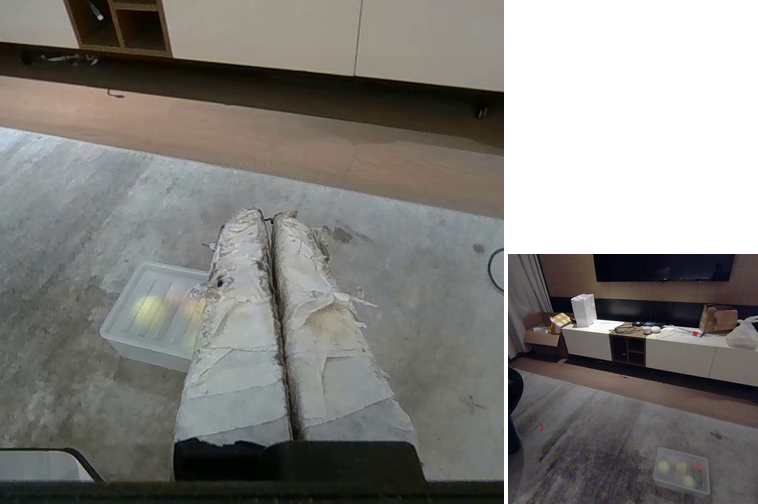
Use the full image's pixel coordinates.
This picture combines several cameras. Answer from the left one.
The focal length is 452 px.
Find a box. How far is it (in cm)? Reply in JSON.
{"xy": [143, 349], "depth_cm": 74.6}
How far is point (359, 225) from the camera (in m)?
0.99
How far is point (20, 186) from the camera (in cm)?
121.5
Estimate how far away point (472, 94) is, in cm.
128.9
